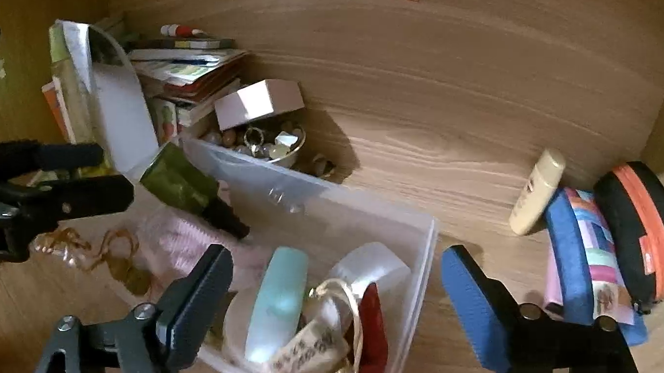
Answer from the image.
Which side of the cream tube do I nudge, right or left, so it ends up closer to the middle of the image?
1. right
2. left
1

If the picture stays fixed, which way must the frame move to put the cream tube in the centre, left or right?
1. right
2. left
1

